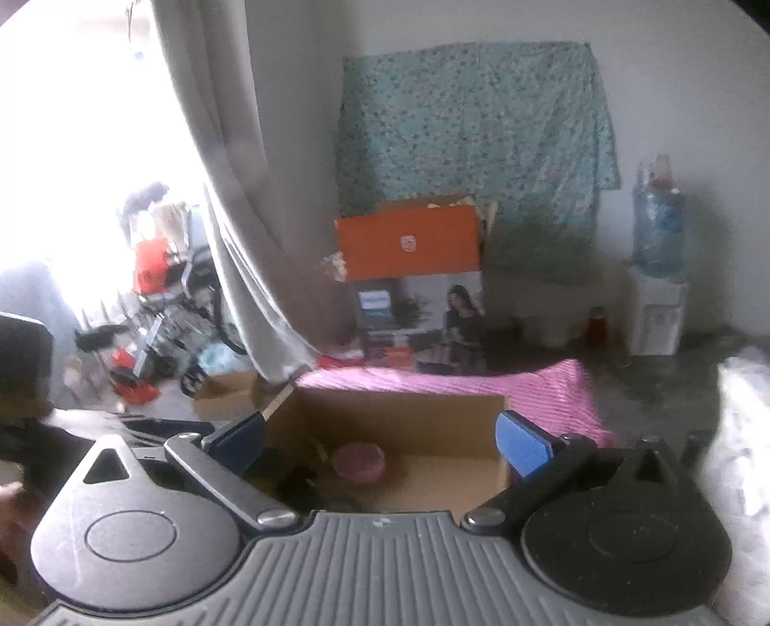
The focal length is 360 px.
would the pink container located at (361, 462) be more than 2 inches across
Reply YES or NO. YES.
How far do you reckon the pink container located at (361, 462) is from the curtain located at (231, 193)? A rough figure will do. 43 inches.
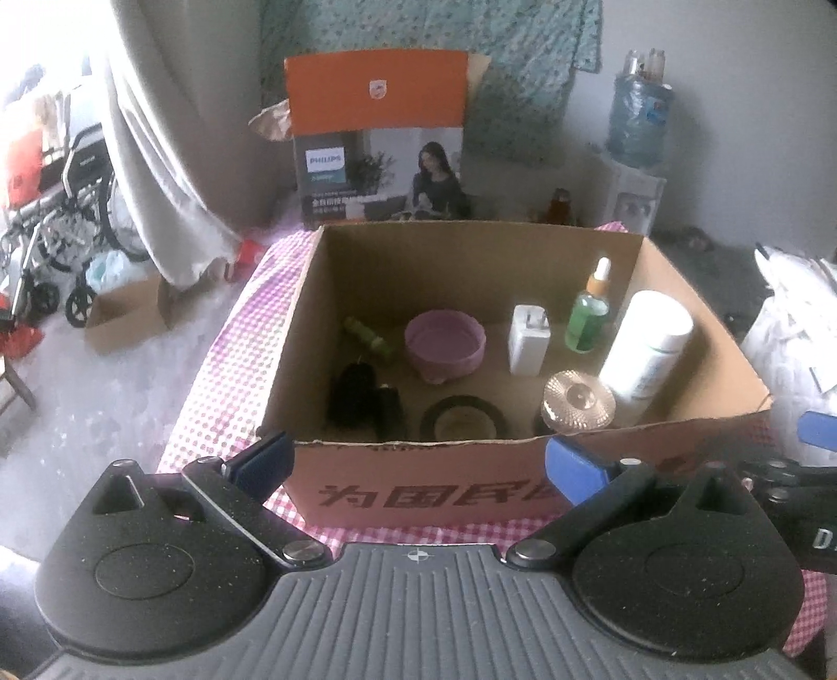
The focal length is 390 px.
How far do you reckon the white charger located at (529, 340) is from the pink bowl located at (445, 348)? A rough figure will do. 3 inches.
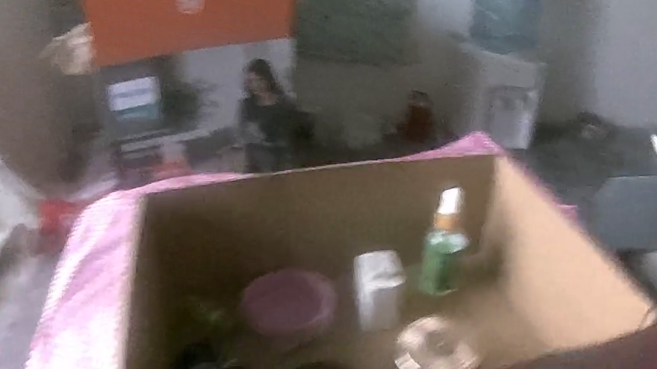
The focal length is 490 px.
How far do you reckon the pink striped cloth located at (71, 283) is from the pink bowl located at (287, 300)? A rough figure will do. 9 inches.
